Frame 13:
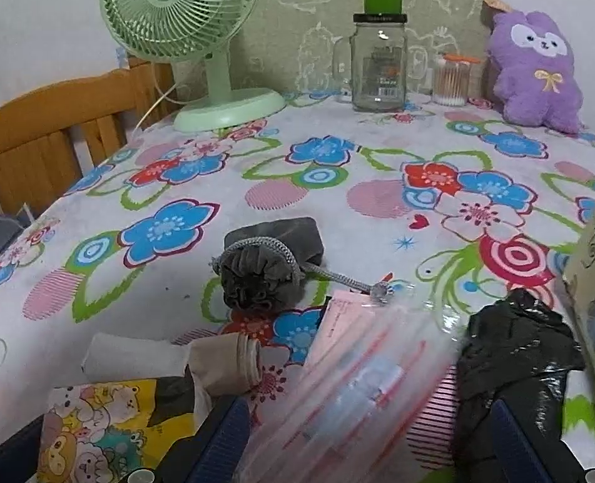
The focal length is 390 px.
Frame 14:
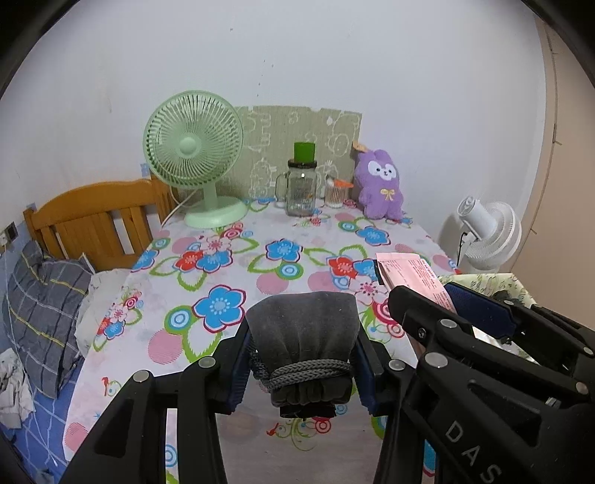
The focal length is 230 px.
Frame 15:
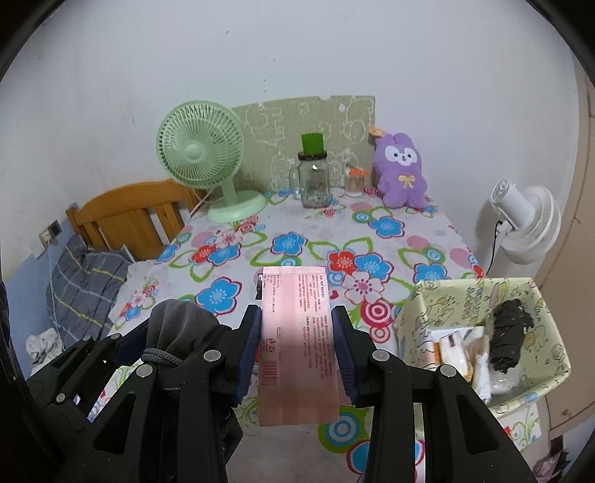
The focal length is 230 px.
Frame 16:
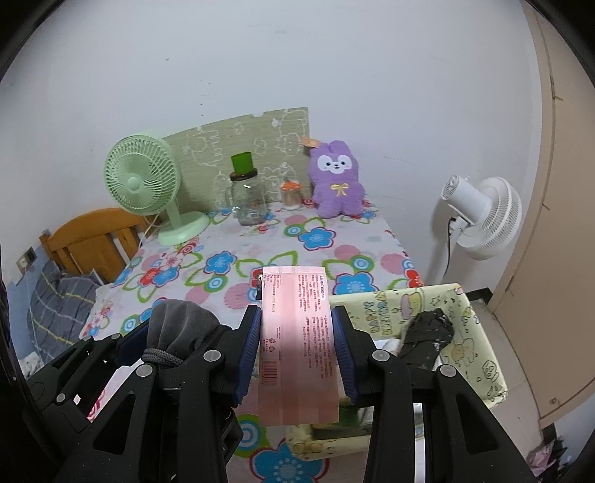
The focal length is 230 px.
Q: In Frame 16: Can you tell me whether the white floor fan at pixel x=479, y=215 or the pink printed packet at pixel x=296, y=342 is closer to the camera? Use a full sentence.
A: Between the white floor fan at pixel x=479, y=215 and the pink printed packet at pixel x=296, y=342, the one that comes first in depth is the pink printed packet.
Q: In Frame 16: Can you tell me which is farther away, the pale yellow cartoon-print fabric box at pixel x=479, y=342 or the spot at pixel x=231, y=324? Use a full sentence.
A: Of the pale yellow cartoon-print fabric box at pixel x=479, y=342 and the spot at pixel x=231, y=324, the one sitting further away is the spot at pixel x=231, y=324.
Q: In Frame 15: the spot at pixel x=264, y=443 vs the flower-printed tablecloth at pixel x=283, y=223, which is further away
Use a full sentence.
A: Of the pair the spot at pixel x=264, y=443 and the flower-printed tablecloth at pixel x=283, y=223, the one farther out is the flower-printed tablecloth at pixel x=283, y=223.
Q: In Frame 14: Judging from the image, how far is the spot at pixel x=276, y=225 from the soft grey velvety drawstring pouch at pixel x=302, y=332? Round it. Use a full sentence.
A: The straight-line distance between the spot at pixel x=276, y=225 and the soft grey velvety drawstring pouch at pixel x=302, y=332 is 48 cm.
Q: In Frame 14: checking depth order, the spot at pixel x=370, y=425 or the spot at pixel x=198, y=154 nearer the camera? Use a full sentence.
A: Between the spot at pixel x=370, y=425 and the spot at pixel x=198, y=154, the lens is nearest to the spot at pixel x=370, y=425.
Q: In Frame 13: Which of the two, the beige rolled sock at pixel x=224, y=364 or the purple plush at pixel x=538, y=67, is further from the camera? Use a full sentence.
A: Of the beige rolled sock at pixel x=224, y=364 and the purple plush at pixel x=538, y=67, the camera is farther from the purple plush.
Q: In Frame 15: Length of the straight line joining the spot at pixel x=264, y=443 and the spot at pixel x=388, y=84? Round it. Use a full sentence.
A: The spot at pixel x=264, y=443 and the spot at pixel x=388, y=84 sit about 79 cm from each other.
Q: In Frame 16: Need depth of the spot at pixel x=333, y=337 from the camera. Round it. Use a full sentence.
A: The photo places the spot at pixel x=333, y=337 at a depth of 11 cm.
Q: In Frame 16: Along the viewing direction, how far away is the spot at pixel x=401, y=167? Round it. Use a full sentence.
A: The camera sees the spot at pixel x=401, y=167 at a depth of 65 cm.
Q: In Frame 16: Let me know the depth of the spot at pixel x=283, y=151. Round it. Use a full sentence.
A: From the lens, the spot at pixel x=283, y=151 is about 63 cm away.
